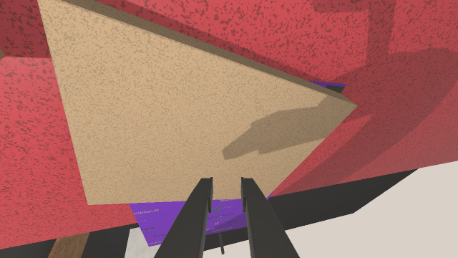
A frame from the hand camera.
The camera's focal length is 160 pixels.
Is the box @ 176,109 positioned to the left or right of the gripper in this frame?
Left, that's it.
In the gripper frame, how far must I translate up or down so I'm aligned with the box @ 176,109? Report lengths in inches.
Around 2.5 in up, I think.
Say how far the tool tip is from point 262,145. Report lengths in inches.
About 2.3 in straight-line.
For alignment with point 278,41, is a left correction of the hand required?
no
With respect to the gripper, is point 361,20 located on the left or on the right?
Right, as far as I can tell.
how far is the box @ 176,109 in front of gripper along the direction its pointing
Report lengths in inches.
The box @ 176,109: 0.3 in.
